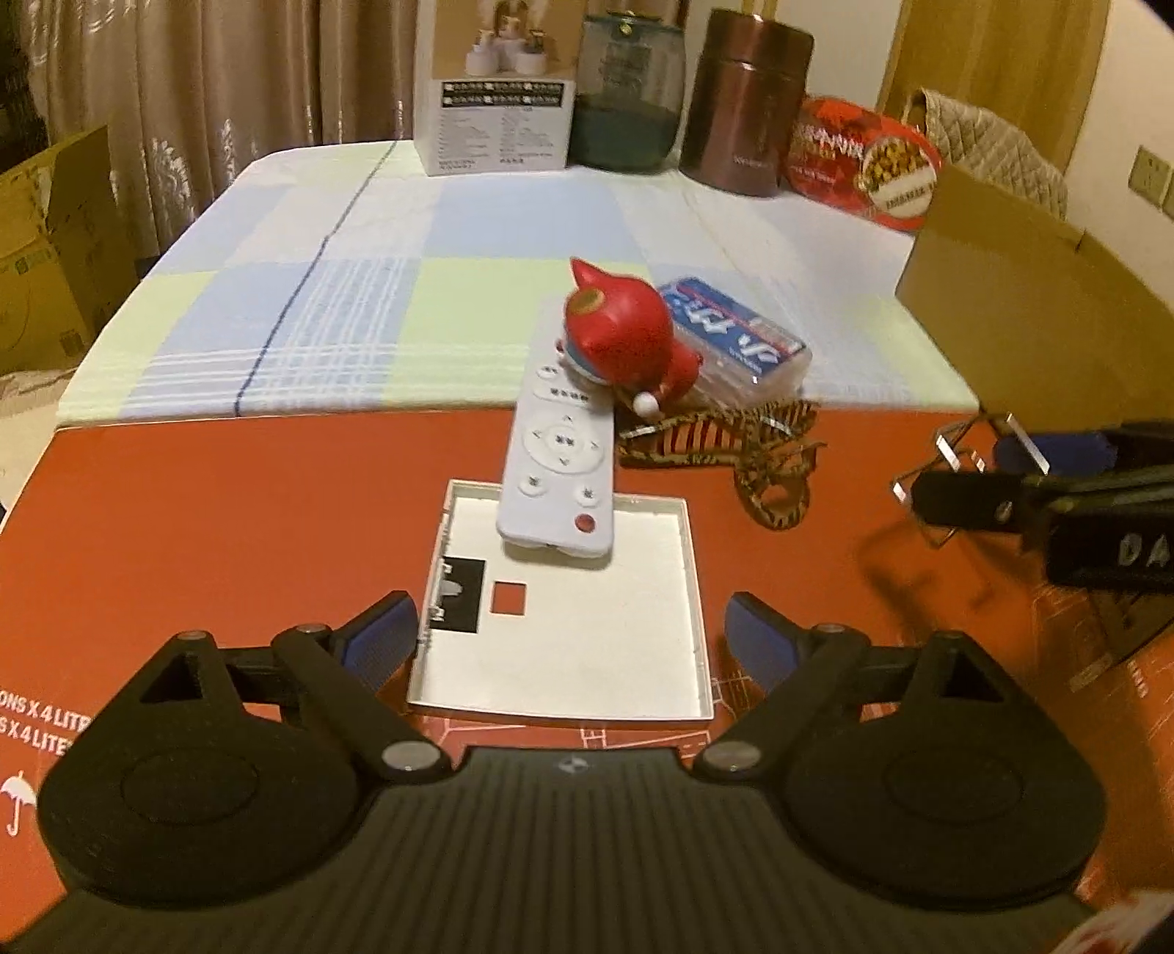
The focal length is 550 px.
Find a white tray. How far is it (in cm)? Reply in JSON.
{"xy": [566, 624], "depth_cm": 17.1}
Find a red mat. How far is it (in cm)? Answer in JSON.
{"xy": [220, 530], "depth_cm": 17.7}
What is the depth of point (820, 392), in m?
0.272
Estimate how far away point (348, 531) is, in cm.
18.6
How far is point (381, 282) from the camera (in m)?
0.301
